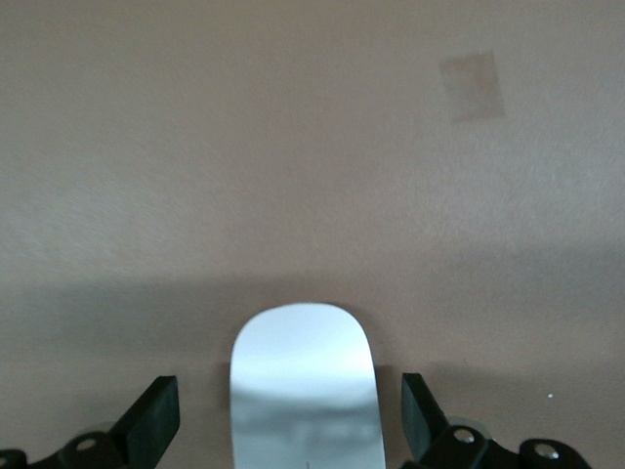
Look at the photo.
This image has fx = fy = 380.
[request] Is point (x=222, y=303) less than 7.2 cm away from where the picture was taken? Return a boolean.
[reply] False
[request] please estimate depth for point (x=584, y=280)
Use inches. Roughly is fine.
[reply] 6 in
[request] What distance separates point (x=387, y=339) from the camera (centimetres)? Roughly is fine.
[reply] 16 cm
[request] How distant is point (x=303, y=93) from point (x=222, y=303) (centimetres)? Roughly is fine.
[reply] 10 cm
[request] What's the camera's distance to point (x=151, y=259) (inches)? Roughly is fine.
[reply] 6 in
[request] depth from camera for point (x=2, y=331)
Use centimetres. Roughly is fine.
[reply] 17 cm
